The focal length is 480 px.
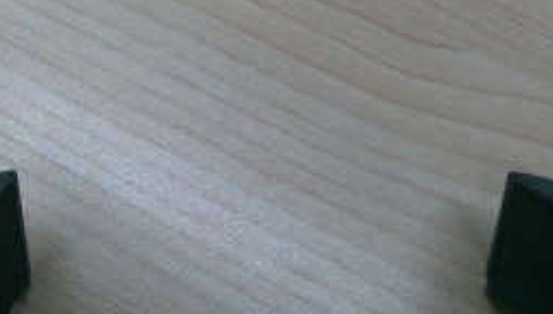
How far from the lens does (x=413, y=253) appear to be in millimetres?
103

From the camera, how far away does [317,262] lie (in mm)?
100

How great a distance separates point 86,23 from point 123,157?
0.038m

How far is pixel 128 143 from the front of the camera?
0.105 meters

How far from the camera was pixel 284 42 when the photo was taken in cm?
11.8

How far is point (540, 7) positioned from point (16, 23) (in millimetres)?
133

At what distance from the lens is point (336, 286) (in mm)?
99

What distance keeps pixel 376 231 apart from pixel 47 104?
7.9 cm

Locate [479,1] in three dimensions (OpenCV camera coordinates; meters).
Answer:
(0.051, -0.040, 0.128)

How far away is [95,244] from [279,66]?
5.9cm

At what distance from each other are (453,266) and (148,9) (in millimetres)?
92

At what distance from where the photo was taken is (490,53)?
0.123 metres

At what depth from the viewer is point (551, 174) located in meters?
0.113

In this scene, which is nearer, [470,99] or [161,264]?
[161,264]

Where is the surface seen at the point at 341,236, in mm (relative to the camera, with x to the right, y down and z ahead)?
(13, 17, 102)

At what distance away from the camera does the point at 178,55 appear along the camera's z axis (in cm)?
11.4

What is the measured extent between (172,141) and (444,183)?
0.060 meters

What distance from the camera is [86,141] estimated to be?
0.104 meters

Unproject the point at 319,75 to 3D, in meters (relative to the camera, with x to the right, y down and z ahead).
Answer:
(0.010, -0.019, 0.116)
